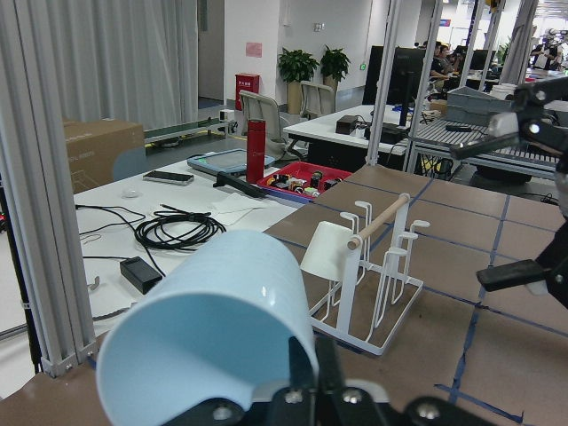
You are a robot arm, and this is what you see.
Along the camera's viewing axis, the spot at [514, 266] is 28.0 cm out.
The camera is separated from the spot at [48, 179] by 44.9 cm.
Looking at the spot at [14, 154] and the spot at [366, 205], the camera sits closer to the spot at [14, 154].
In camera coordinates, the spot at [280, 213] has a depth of 124.3 cm.
